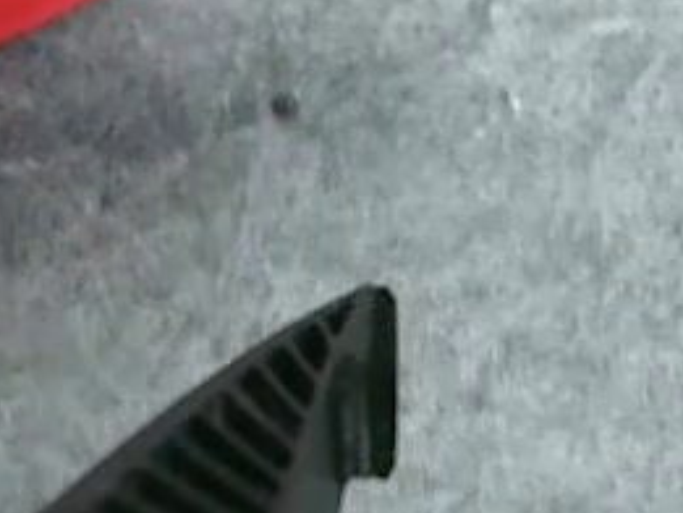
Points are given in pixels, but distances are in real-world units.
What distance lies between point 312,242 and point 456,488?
2.12 inches

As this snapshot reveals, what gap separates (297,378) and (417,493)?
11.9 centimetres

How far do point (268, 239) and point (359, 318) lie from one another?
0.370 feet

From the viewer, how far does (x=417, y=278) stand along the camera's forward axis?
0.231 m

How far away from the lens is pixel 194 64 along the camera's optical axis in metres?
0.240

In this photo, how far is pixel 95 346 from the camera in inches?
9.57

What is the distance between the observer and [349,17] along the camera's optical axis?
23.4cm

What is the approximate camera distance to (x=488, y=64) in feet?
0.751

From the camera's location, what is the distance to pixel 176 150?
24.0 centimetres

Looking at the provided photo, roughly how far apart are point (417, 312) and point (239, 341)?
35mm

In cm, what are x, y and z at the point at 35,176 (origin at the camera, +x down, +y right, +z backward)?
(-1.6, -6.0, -24.6)

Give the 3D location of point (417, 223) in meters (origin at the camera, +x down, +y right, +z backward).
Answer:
(-0.006, 0.015, -0.232)

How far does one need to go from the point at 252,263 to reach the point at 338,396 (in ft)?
0.394

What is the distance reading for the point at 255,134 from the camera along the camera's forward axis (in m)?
0.237

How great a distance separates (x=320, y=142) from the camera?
0.771 ft

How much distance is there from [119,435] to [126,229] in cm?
3.9

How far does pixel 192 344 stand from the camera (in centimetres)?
23.9

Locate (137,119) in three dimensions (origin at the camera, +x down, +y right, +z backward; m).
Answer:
(-0.027, -0.040, -0.242)
